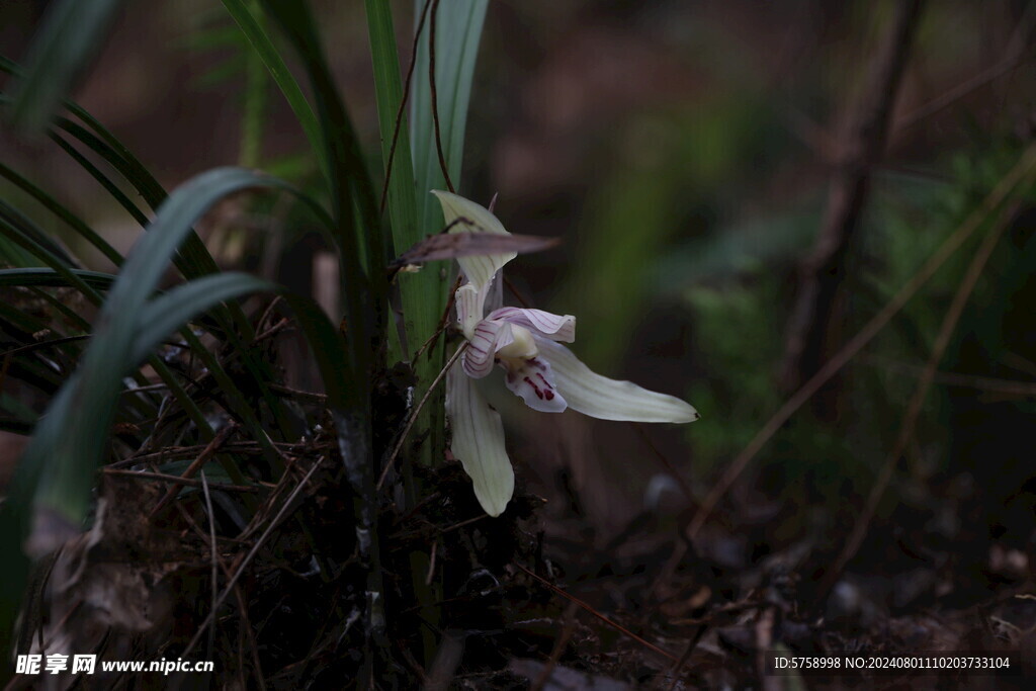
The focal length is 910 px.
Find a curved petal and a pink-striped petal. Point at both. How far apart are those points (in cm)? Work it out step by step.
Curved petal: at (610, 393), depth ≈ 17.7 cm
Pink-striped petal: at (540, 322), depth ≈ 17.1 cm
Offset across the image ≈ 1.9 cm
Depth offset = 17.7 - 17.1 = 0.6 cm
Distance = sqrt(offset across the image^2 + depth offset^2) = sqrt(1.9^2 + 0.6^2) = 2.0 cm
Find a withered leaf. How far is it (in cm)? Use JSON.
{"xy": [471, 246], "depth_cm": 14.3}
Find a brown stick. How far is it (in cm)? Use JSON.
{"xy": [917, 398], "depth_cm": 27.3}
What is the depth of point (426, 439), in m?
0.174
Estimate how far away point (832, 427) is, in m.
0.326
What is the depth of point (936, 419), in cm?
30.2
